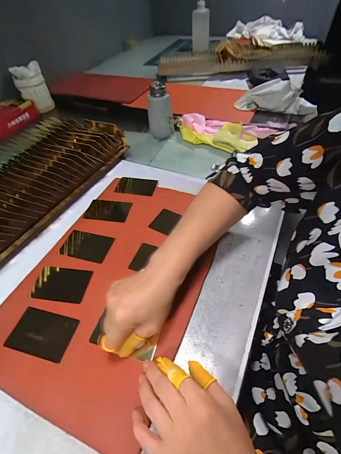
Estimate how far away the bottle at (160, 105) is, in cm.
58.7
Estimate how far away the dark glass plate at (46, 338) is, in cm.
30.4
